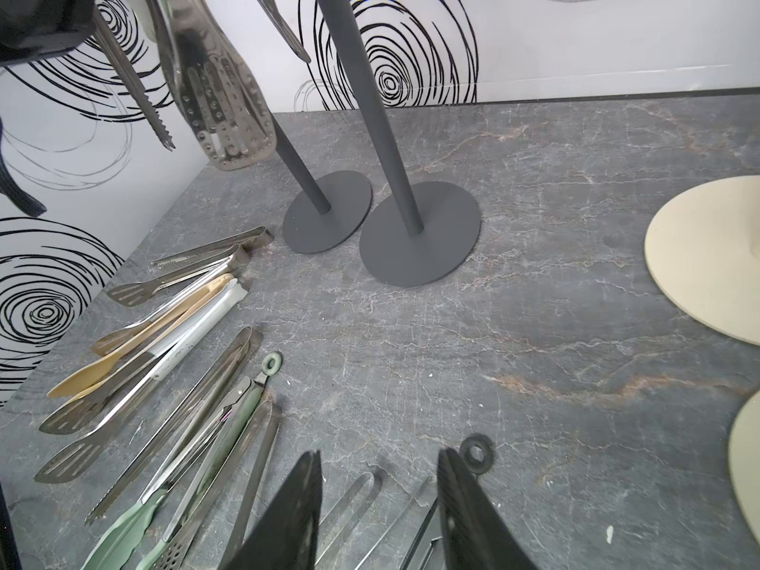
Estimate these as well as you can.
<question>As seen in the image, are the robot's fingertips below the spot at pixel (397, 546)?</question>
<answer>no</answer>
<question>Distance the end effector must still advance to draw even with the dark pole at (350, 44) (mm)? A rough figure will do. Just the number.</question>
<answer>195</answer>
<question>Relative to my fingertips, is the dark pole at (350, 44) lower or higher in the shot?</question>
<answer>higher</answer>
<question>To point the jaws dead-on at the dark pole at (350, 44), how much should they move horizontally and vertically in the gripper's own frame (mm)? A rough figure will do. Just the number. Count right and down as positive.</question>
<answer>-20, -126</answer>
